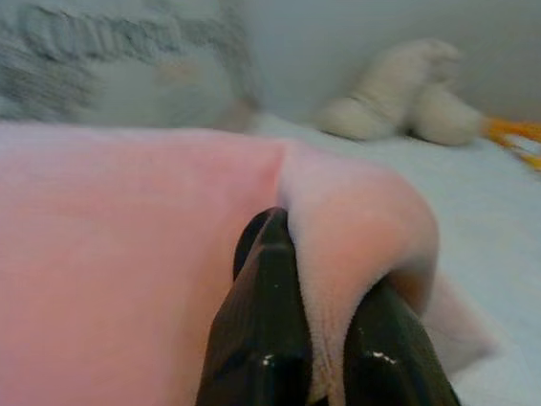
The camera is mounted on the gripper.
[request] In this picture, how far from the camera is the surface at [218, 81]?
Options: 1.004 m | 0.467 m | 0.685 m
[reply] 1.004 m
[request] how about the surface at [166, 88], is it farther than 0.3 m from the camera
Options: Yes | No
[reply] Yes
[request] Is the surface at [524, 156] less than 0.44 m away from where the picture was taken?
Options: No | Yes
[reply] No
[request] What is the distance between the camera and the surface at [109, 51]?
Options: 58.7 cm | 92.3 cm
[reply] 58.7 cm
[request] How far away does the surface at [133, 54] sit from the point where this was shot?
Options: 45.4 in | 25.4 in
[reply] 25.4 in
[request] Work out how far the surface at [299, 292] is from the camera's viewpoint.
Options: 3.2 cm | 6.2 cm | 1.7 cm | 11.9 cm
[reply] 6.2 cm
